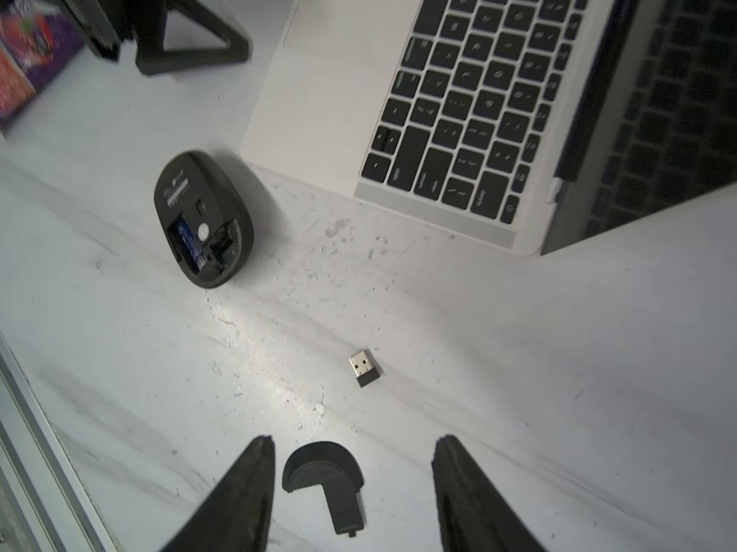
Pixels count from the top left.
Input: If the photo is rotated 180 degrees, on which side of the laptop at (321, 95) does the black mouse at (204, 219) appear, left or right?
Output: right
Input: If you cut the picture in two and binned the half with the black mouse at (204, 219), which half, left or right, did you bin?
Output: left
